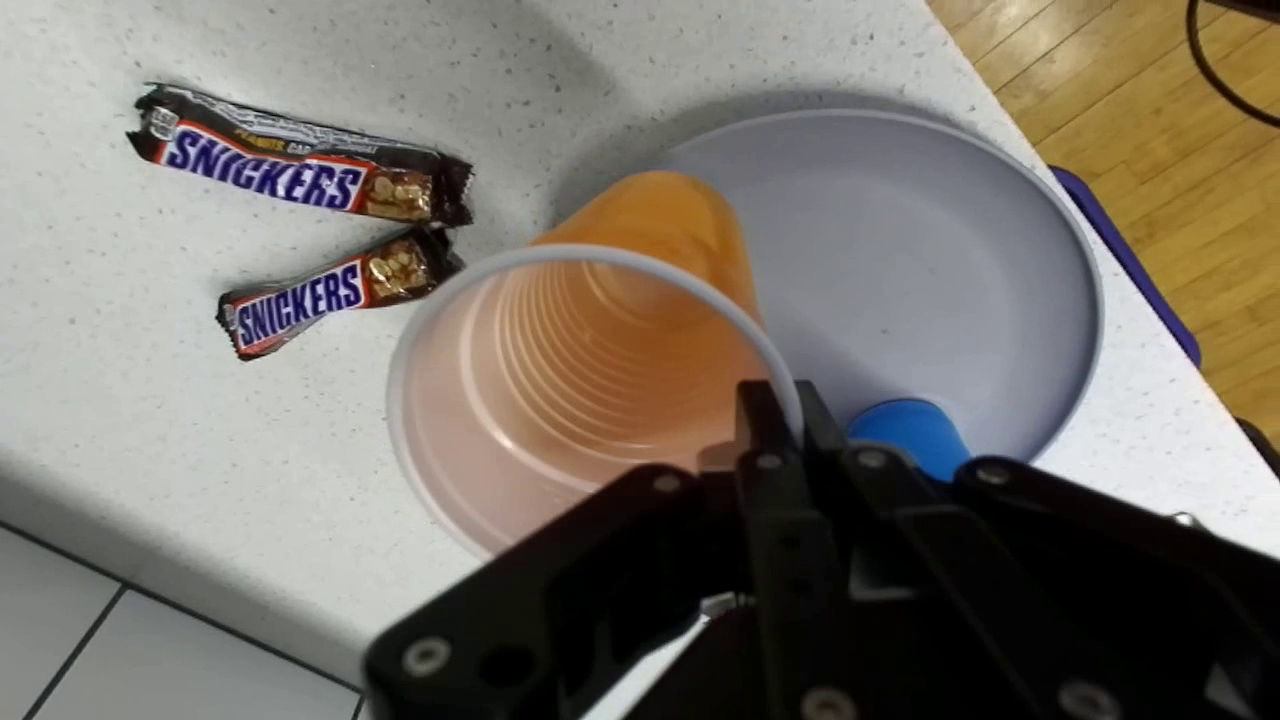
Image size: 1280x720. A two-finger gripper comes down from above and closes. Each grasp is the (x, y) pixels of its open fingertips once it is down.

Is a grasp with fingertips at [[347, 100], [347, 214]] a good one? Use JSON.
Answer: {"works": true}

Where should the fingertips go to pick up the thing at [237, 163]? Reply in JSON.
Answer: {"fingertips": [[323, 225], [350, 78]]}

